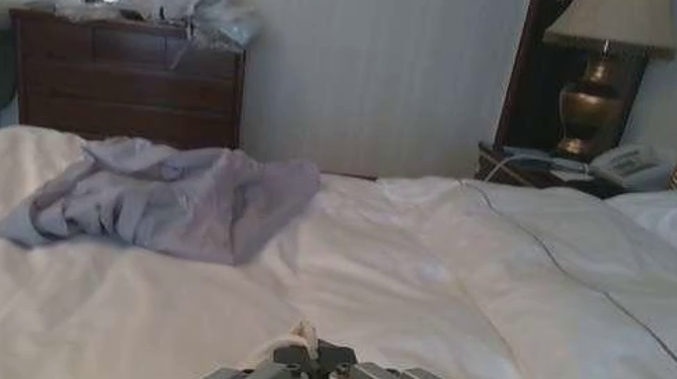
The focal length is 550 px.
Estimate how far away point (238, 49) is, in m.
2.70
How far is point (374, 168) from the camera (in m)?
3.48
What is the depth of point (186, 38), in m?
2.71
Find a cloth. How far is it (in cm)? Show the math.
Pixel: (210, 206)
Opposite edges: (38, 188), (299, 211)
Apparent span = sqrt((299 - 38)^2 + (211 - 188)^2) = 262 px
True span: about 49.7 cm
Depth = focal length * true span / apparent span = 550 * 49.7 / 262 = 104.3 cm
